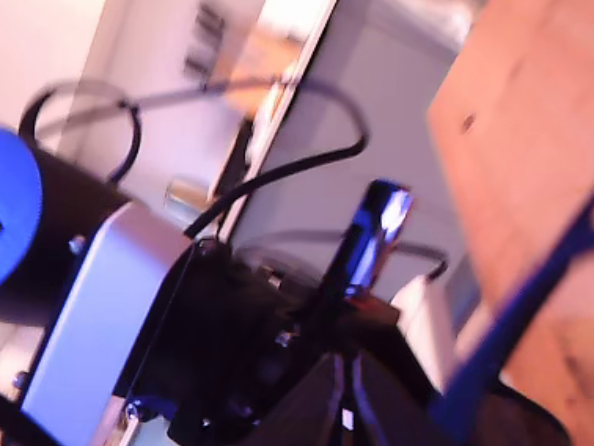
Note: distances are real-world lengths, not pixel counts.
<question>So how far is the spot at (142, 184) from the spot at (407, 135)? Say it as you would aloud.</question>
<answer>One hundred fourteen centimetres</answer>
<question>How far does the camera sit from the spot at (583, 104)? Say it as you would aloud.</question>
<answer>Forty-seven centimetres</answer>
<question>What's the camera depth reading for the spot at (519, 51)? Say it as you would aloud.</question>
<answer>Sixty-five centimetres</answer>
